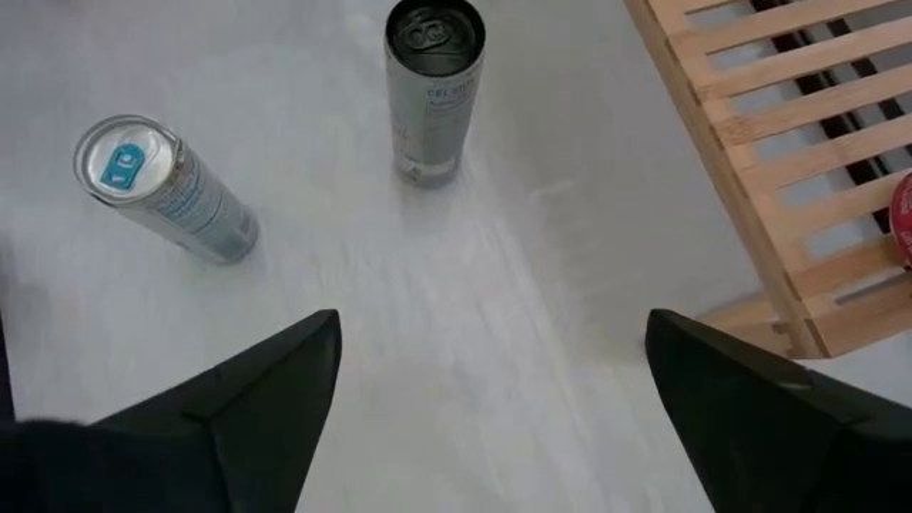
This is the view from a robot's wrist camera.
- the blue can @ column 166, row 187 L-R distance from jaws: 17 centimeters to the left.
- end effector approach distance the dark can @ column 431, row 89: 18 centimeters.
- jaw alignment to the dark can @ column 431, row 89: 2 centimeters to the left and 5 centimeters up.
- the blue can @ column 166, row 187 forward distance from tips along the gripper's pointing direction: 15 centimeters.
